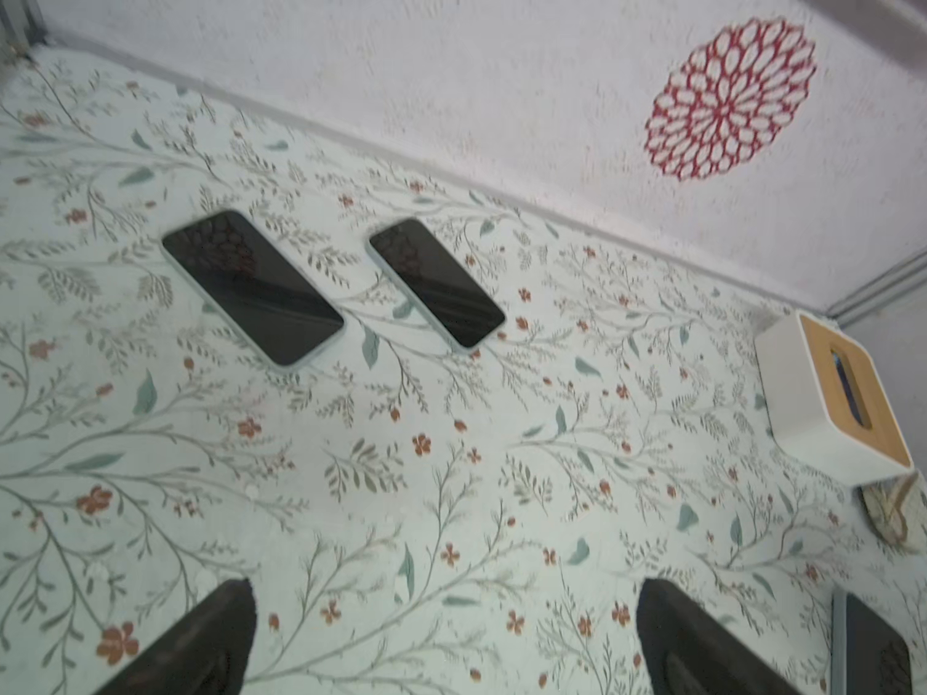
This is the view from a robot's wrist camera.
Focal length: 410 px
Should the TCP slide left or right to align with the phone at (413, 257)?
Easy: left.
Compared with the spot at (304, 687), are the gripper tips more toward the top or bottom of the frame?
The gripper tips are closer to the top edge than the spot at (304, 687).
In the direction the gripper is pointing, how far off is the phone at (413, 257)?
353 millimetres along the approach axis.
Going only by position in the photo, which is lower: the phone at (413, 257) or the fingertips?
The fingertips are lower in the photo.
